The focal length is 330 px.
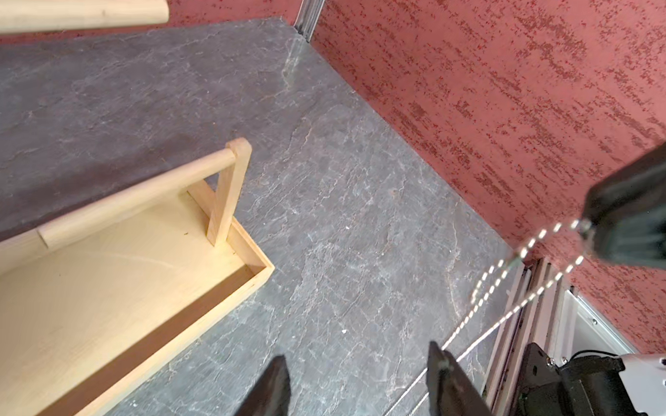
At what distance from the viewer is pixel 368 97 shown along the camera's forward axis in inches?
30.14

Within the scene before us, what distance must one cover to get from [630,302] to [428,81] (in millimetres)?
558

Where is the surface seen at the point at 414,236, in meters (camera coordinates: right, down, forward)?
(0.137, 0.042, 0.540)

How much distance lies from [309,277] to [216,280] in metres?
0.11

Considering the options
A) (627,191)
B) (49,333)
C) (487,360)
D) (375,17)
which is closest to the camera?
(627,191)

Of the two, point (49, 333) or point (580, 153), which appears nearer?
point (49, 333)

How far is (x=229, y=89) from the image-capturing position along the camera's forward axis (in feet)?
1.78

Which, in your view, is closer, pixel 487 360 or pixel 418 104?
pixel 487 360

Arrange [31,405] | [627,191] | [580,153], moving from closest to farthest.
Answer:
[627,191]
[31,405]
[580,153]

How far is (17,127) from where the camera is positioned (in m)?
0.38

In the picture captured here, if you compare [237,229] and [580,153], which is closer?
[237,229]

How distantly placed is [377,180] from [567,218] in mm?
378

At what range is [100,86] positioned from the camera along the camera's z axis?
0.45 meters

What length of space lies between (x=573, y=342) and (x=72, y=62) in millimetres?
868

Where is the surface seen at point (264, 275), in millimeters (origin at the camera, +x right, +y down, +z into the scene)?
(-71, 66, 363)

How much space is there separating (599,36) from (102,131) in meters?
0.70

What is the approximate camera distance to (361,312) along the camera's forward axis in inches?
16.93

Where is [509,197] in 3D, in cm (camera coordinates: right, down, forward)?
(36.6, -2.1, 65.0)

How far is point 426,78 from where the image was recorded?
655mm

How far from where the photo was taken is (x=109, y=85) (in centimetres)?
45.5

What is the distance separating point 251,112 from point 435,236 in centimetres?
36.2

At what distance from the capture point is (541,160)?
58.1 cm

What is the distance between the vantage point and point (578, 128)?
52.2 cm
